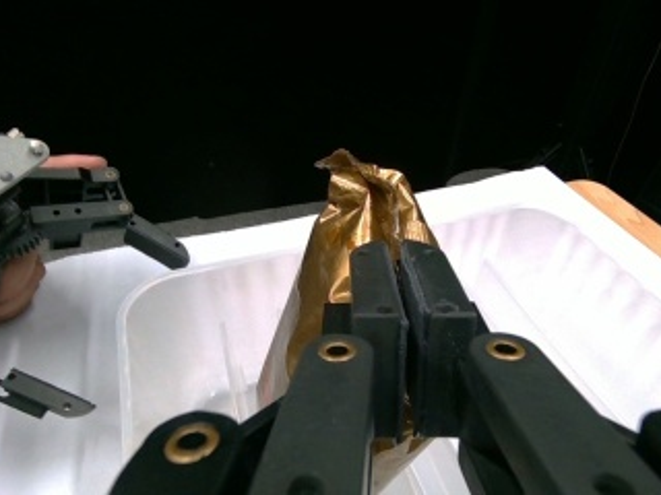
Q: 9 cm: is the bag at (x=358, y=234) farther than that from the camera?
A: yes
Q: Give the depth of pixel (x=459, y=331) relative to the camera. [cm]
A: 7.6 cm
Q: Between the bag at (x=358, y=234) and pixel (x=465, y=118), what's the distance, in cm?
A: 119.5 cm
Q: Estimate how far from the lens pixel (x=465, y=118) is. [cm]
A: 120.9 cm
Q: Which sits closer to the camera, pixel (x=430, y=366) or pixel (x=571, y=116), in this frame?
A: pixel (x=430, y=366)
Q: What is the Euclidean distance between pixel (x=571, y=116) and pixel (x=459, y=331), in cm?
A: 137.5 cm
